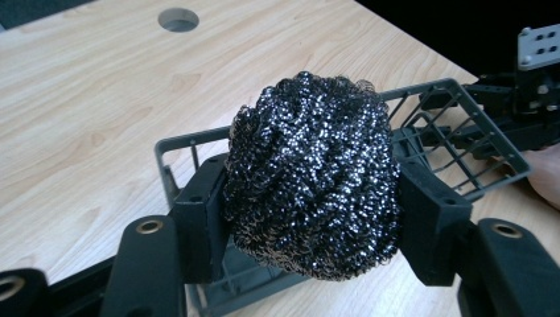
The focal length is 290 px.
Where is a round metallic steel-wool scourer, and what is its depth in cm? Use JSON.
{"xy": [312, 213], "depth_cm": 7.1}
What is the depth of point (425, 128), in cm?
26.0
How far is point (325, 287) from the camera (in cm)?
23.0
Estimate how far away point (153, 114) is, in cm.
28.4
